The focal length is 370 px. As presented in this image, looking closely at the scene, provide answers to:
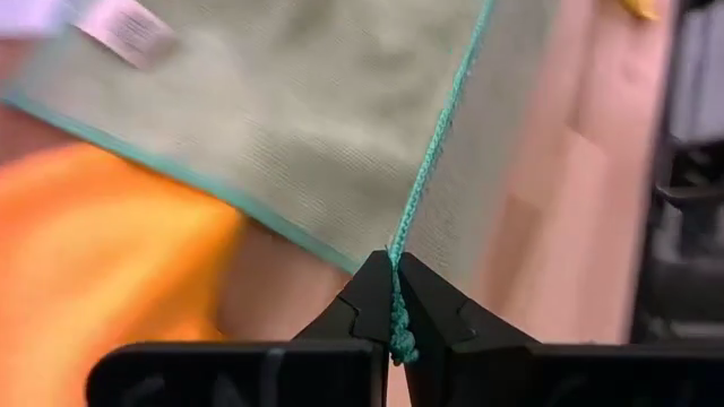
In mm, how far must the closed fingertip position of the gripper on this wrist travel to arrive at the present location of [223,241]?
92

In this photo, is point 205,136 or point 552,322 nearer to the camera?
point 205,136

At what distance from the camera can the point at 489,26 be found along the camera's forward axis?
0.855 feet

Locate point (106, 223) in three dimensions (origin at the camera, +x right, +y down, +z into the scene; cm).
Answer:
(-10.5, 0.7, 14.8)

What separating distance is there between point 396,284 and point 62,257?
0.134 m

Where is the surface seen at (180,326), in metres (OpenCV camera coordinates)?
(-0.078, 0.051, 0.154)

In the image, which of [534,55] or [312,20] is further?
[534,55]

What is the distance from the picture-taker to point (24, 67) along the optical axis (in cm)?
16.2

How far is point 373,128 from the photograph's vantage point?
0.726ft

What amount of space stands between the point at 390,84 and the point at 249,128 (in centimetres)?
9.2

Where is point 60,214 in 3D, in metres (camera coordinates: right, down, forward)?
(-0.121, 0.003, 0.144)

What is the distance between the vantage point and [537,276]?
0.257 m

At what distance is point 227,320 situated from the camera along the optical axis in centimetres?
18.1

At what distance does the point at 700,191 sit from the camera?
1.017ft

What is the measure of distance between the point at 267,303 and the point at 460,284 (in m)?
0.120

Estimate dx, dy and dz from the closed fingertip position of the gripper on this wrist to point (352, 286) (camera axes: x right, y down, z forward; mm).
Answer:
(-13, -2, -30)

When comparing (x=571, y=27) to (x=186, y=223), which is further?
(x=571, y=27)

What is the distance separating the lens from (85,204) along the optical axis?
14.8cm

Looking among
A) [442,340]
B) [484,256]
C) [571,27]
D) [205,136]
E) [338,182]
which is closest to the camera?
[442,340]

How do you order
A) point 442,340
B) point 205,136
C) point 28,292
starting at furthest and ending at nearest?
point 205,136
point 28,292
point 442,340

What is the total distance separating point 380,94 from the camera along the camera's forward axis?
0.225 metres

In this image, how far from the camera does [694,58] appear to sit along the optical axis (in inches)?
13.87

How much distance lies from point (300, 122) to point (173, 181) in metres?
0.073

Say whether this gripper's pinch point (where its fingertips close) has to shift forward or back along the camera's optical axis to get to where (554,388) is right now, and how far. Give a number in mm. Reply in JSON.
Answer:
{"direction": "back", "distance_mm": 74}

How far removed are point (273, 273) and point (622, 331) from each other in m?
0.273

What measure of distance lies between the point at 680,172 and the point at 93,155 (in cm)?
43.1

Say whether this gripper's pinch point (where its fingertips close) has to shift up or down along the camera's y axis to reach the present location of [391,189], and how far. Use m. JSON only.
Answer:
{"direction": "up", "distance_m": 0.030}
